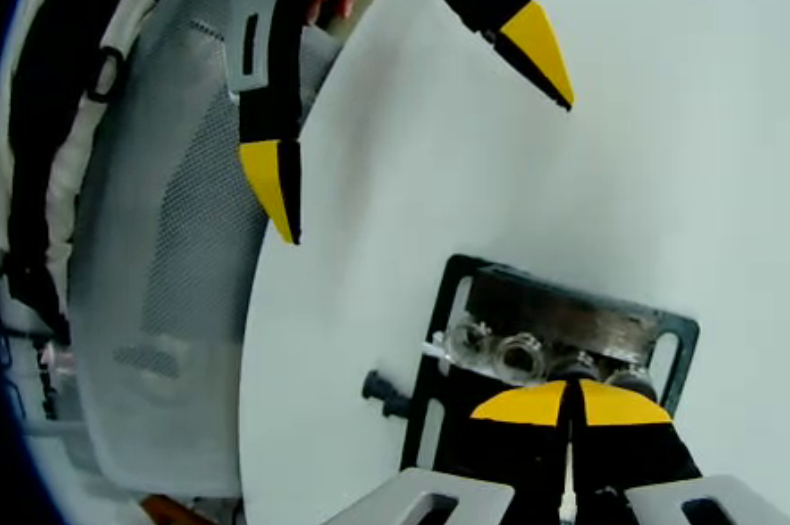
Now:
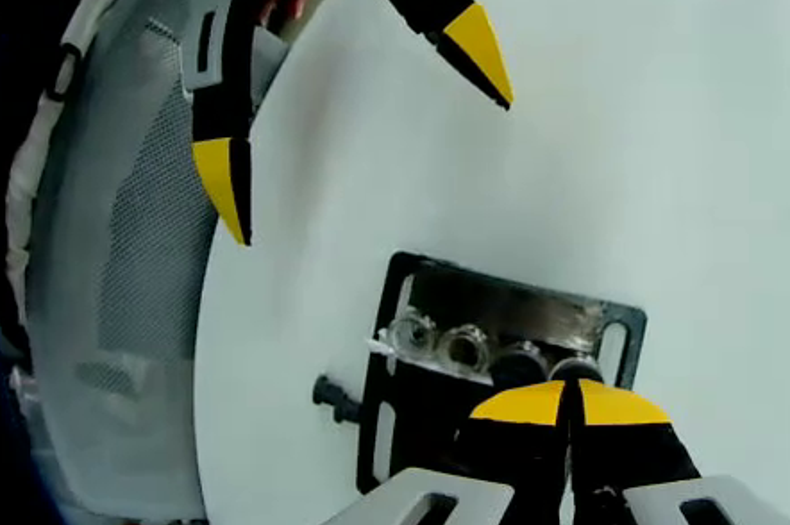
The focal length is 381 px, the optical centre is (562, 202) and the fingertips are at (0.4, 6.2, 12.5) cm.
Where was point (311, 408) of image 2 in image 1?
[360, 401]
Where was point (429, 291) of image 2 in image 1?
[487, 298]
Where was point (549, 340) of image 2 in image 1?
[604, 351]
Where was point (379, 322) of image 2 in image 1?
[433, 324]
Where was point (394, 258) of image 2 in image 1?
[450, 260]
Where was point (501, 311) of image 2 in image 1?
[558, 321]
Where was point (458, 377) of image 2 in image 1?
[511, 383]
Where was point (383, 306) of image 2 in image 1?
[437, 308]
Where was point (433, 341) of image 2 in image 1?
[488, 347]
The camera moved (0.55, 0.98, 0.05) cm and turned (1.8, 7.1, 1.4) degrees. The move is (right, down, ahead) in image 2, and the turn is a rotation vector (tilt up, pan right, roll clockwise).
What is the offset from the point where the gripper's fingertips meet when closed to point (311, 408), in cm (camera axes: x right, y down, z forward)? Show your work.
Match in image 1: (360, 401)
Lens distortion: too large to triangulate
Depth by eye ≈ 17.1 cm
Right of the camera ≈ -15.4 cm
Down from the camera ≈ 12.6 cm
From the fingertips = (right, down, depth) - fingertips = (-15.4, 12.6, 17.1) - (0.4, 6.2, 12.5) = (-15.8, 6.4, 4.6) cm
Would closing now pinch that exact spot? no
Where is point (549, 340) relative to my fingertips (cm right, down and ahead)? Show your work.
Match in image 1: (604, 351)
Lens distortion: too large to triangulate
Depth by eye ≈ 14.8 cm
Right of the camera ≈ -0.5 cm
Down from the camera ≈ 5.6 cm
From the fingertips = (right, down, depth) - fingertips = (-0.5, 5.6, 14.8) - (0.4, 6.2, 12.5) = (-0.9, -0.6, 2.3) cm
Would closing now pinch that exact spot? no
